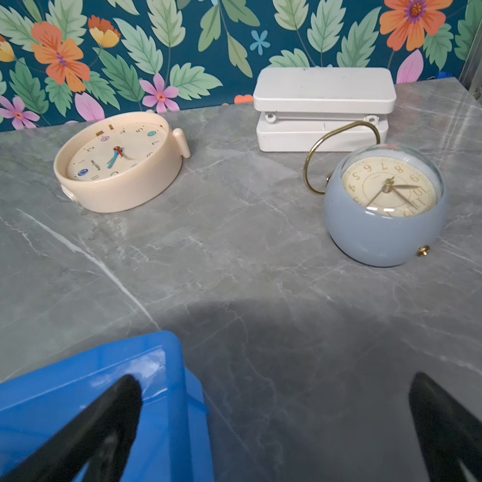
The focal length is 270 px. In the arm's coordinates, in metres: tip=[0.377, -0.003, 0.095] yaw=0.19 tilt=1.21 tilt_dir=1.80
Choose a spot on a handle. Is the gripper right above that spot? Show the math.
Handle: pixel (359, 123)
Where the gripper would land: (286, 428)
Offset right in the picture ≈ 0.074 m
Offset up in the picture ≈ 0.185 m
Picture right, in the arm's axes = (cos(yaw), sin(yaw)) = (cos(0.19), sin(0.19)) = (0.982, 0.189)
Picture up, in the arm's axes = (-sin(yaw), cos(yaw)) = (-0.189, 0.982)
Move = offset right · picture right + offset up · picture up = 0.074 · (0.982, 0.189) + 0.185 · (-0.189, 0.982) = (0.038, 0.196) m
Target = tip + move = (0.377, -0.003) + (0.038, 0.196) = (0.415, 0.193) m
Length of the move = √(0.038² + 0.196²) = 0.200 m
Lined up (within 0.02 m)? 0.200 ≥ 0.02, so no
